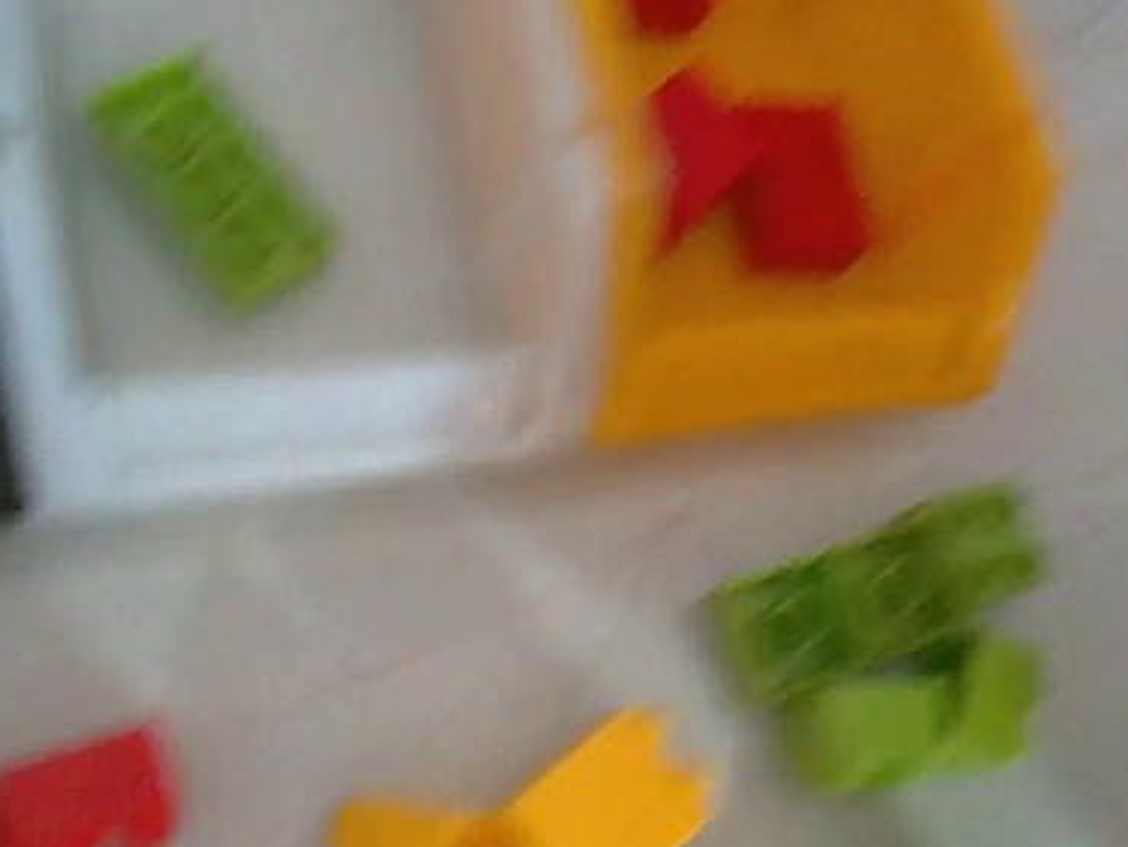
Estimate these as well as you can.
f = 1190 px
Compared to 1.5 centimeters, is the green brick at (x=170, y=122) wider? yes
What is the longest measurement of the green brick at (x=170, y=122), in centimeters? About 6.6 centimeters, I think.
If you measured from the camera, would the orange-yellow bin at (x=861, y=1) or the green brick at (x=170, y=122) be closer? The nearer one is the green brick.
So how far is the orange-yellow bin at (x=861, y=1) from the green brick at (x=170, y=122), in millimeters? Around 197 millimeters, point to point.
